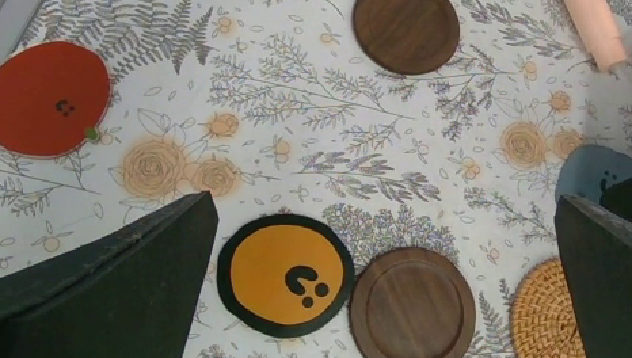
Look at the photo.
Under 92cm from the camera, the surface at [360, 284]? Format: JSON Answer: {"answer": true}
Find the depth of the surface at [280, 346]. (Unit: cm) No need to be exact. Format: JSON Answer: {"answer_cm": 40}
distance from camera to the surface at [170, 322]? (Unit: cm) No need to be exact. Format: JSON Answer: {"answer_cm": 13}
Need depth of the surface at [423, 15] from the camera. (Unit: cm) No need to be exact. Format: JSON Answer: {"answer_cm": 47}
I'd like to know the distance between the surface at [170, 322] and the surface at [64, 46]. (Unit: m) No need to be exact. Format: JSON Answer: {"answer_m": 0.36}
